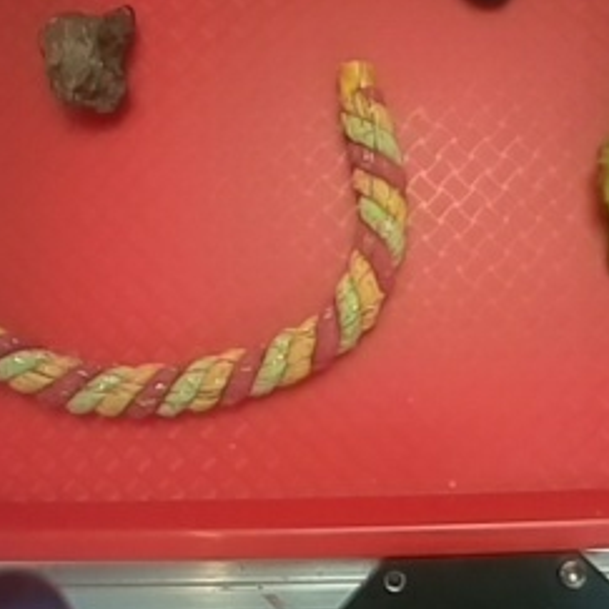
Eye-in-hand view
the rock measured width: 2.8 centimeters
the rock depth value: 27.7 centimeters
